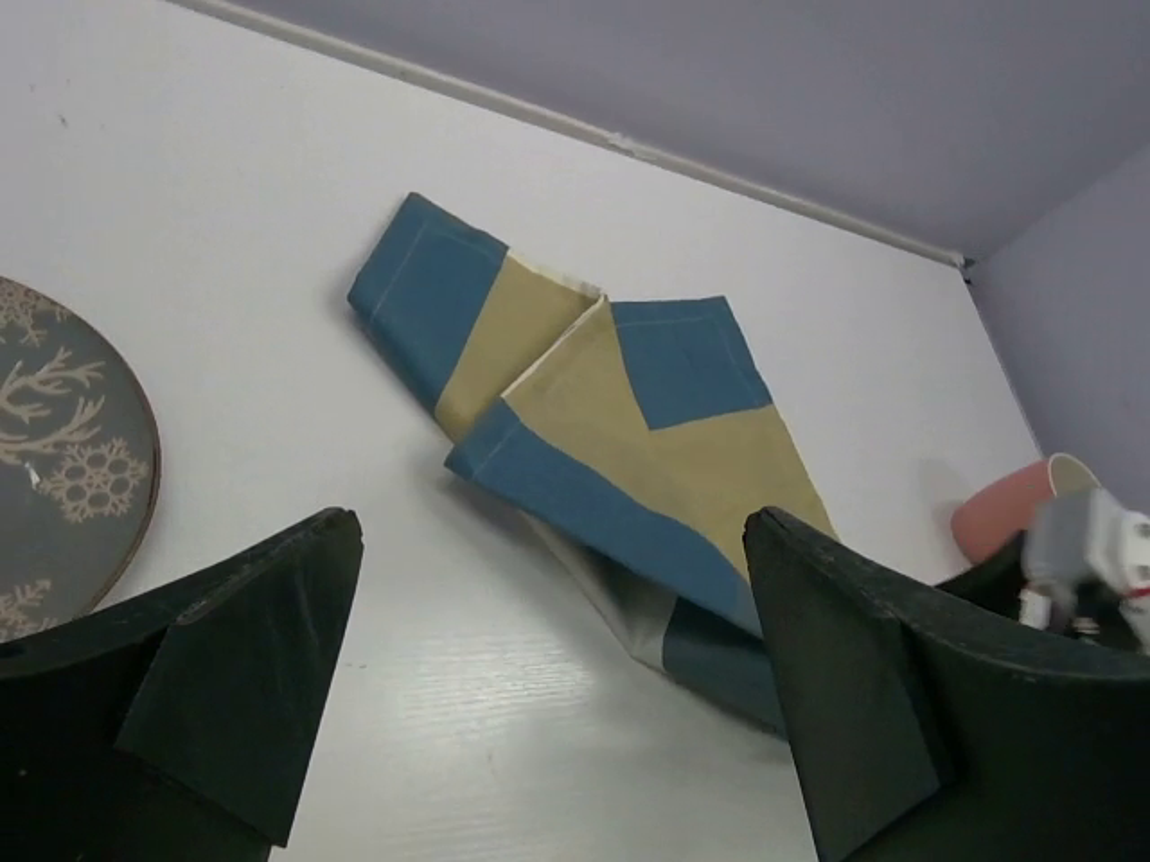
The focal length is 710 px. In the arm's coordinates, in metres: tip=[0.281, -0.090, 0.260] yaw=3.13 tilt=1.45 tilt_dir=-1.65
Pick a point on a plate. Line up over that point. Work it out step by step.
Plate: at (78, 422)
Spot straight below the gripper: (337, 714)
Gap right in the image ≈ -0.144 m
Gap up in the image ≈ 0.120 m
Image right, in the arm's axes = (cos(yaw), sin(yaw)) = (cos(3.13), sin(3.13)) = (-1.000, 0.012)
Image up, in the arm's axes = (-sin(yaw), cos(yaw)) = (-0.012, -1.000)
Move = gap right × image right + gap up × image up = -0.144 × (-1.000, 0.012) + 0.120 × (-0.012, -1.000) = (0.143, -0.122) m
New position = tip + move = (0.281, -0.090) + (0.143, -0.122) = (0.424, -0.212) m
Distance to move = √(0.143² + (-0.122)²) = 0.188 m
Already lined up (within 0.02 m)? 0.188 ≥ 0.02, so no
